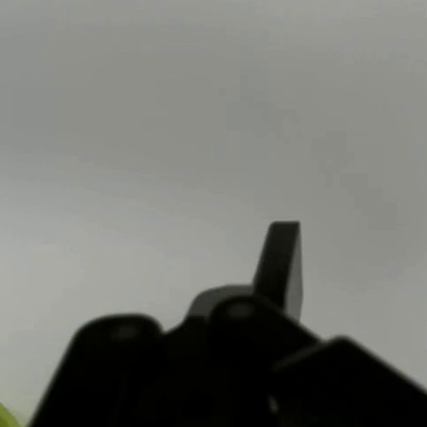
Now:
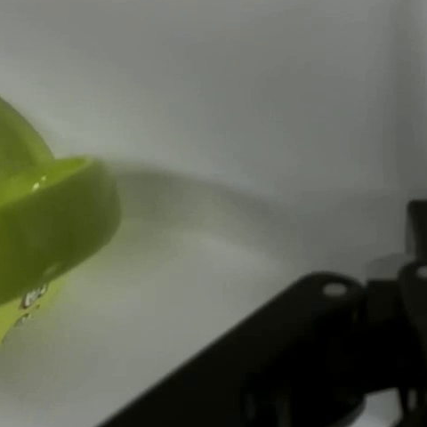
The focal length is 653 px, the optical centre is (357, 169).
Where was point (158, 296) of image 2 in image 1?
out of view
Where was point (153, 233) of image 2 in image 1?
out of view
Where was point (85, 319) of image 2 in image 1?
out of view
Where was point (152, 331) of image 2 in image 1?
out of view
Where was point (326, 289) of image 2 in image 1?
on the gripper
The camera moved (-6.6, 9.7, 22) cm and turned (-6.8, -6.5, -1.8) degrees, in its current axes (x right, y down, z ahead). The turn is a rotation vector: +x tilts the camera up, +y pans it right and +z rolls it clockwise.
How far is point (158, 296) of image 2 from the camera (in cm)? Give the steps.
In image 1: out of view, so can't triangulate
Estimated depth ≈ 19.3 cm
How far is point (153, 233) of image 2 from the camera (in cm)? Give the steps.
In image 1: out of view, so can't triangulate
Estimated depth ≈ 18.8 cm
